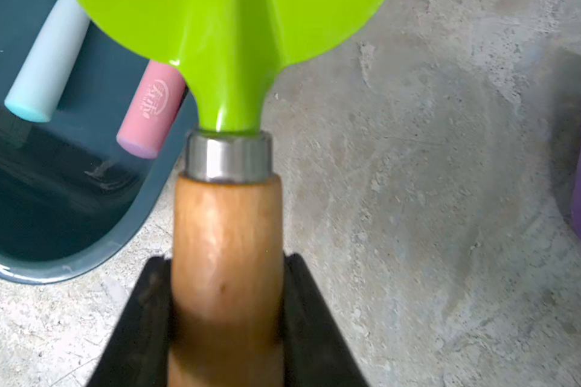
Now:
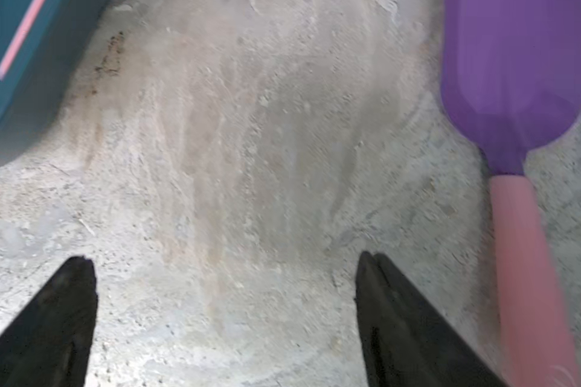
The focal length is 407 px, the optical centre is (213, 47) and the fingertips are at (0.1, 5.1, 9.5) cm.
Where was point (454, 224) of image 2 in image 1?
[575, 344]
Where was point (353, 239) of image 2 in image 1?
[466, 346]
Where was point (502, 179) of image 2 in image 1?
out of view
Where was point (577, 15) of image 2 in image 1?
out of view
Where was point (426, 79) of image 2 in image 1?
[549, 183]
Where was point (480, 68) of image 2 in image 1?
out of view
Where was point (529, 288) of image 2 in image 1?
out of view
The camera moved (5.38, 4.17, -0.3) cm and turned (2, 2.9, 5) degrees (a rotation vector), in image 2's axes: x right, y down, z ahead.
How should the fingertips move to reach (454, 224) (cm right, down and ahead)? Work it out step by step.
In image 1: (575, 344)
Lens distortion: small
With the camera's turn undone = (575, 344) rotated by (-2, -2.9, -5) degrees = (572, 321)
Parallax in x = 572 - 454 = 118 px
Pixels from centre = 572 - 213 = 359 px
Depth = (focal length * move right - pixels from centre * move ahead) / parallax = (407 * 5.38 - 359 * (-0.3)) / 118 = (2189.66 - (-107.7)) / 118 = 2297.36 / 118 = 19.5 cm
Right of the camera ≈ 11.5 cm
Down from the camera ≈ 7.9 cm
From the fingertips = (right, down, depth) - fingertips = (11.5, 7.9, 19.5) - (0.1, 5.1, 9.5) = (11.4, 2.8, 10.0) cm
Between the fingers? no
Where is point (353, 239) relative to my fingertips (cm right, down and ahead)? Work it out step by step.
In image 1: (466, 346)
Lens distortion: small
With the camera's turn undone = (466, 346) rotated by (-2, -2.9, -5) degrees = (469, 336)
Parallax in x = 469 - 353 = 116 px
Pixels from centre = 469 - 213 = 256 px
Depth = (focal length * move right - pixels from centre * move ahead) / parallax = (407 * 5.38 - 256 * (-0.3)) / 116 = (2189.66 - (-76.8)) / 116 = 2266.46 / 116 = 19.5 cm
Right of the camera ≈ 6.7 cm
Down from the camera ≈ 8.6 cm
From the fingertips = (right, down, depth) - fingertips = (6.7, 8.6, 19.5) - (0.1, 5.1, 9.5) = (6.6, 3.5, 10.0) cm
Between the fingers? no
